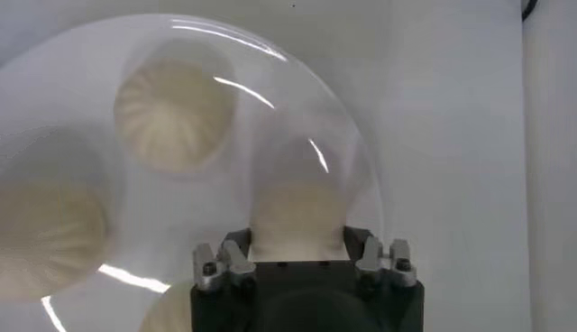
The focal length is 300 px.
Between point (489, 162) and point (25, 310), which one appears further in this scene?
point (489, 162)

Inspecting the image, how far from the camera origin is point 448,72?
29.2cm

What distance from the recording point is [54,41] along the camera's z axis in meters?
0.20

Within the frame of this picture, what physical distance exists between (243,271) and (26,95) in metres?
0.20

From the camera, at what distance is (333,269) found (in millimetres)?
162

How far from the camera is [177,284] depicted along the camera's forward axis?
22.6cm

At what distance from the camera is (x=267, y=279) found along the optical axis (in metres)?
0.15

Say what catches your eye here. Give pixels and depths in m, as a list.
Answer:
- plate [271,91]: 0.245 m

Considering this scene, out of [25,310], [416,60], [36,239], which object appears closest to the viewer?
[36,239]

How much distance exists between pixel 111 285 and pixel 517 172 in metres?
0.38

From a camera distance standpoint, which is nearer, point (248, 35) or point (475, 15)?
point (248, 35)

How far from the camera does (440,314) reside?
0.27 m

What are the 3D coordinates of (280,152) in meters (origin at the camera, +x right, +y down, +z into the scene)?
(-0.008, -0.016, 0.249)

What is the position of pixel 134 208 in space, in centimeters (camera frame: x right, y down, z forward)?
(-12.0, 2.9, 22.7)

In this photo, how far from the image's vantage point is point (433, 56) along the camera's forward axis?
0.953 ft

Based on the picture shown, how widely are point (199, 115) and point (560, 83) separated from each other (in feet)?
1.10

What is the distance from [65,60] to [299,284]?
220mm

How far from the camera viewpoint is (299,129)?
0.25 m
